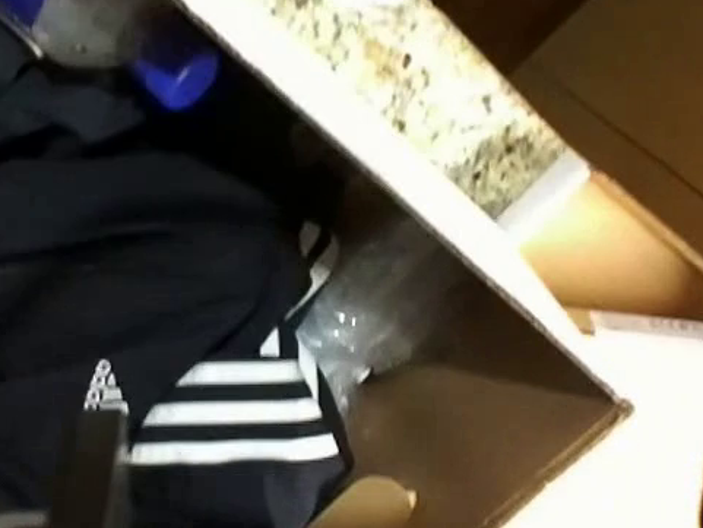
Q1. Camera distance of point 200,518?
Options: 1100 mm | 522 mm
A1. 522 mm

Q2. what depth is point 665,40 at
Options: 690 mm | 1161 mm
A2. 1161 mm

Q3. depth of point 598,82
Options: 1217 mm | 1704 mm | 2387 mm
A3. 1217 mm

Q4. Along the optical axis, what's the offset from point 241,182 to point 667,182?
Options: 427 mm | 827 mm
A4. 427 mm

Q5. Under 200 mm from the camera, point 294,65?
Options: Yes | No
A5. No

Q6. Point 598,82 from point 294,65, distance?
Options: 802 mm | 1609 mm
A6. 802 mm

